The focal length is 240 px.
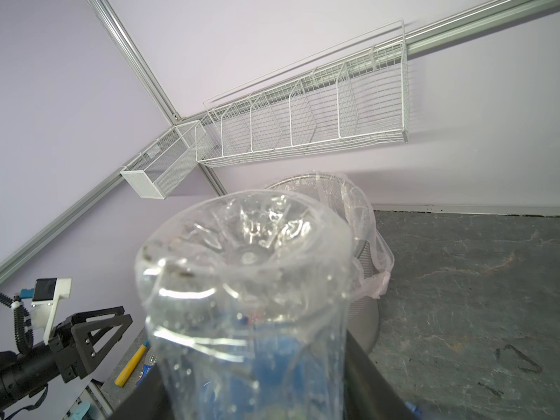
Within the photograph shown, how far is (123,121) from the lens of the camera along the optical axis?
723 millimetres

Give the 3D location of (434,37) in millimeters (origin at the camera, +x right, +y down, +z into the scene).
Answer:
(268, -282, 426)

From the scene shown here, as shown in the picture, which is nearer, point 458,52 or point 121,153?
point 458,52

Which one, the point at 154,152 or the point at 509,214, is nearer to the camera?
the point at 509,214

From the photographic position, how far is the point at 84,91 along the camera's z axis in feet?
2.079

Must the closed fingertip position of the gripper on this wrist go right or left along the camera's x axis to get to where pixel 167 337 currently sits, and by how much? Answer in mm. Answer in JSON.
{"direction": "left", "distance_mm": 28}

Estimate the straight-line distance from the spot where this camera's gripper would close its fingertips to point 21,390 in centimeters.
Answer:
45.7

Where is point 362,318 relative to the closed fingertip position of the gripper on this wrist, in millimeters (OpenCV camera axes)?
(142, 121, 314)

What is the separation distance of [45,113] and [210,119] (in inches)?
17.19

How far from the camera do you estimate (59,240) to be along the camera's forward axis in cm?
59.4

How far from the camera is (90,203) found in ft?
2.085

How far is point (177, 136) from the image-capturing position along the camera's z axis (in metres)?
0.857

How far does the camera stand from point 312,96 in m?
0.603

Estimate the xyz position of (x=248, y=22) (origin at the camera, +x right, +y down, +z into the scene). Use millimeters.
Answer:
(-76, -410, 533)

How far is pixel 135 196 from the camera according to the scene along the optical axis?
0.755 metres

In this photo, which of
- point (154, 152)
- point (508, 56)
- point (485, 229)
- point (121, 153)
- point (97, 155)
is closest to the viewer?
point (508, 56)

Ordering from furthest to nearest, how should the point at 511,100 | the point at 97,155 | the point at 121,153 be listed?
the point at 121,153 > the point at 97,155 > the point at 511,100

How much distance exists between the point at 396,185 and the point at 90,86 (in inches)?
36.68

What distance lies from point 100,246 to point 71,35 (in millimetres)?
572

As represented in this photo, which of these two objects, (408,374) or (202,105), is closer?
(408,374)

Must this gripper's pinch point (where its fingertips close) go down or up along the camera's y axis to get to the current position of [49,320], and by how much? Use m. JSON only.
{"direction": "down", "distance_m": 0.113}

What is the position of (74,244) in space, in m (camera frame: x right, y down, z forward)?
(-0.581, 0.090, 0.621)

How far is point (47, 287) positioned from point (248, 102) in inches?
23.27

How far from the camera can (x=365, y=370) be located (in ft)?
0.232

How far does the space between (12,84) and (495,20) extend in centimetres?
98.8

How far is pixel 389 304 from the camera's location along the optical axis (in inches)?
20.71

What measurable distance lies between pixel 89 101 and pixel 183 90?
27.4 centimetres
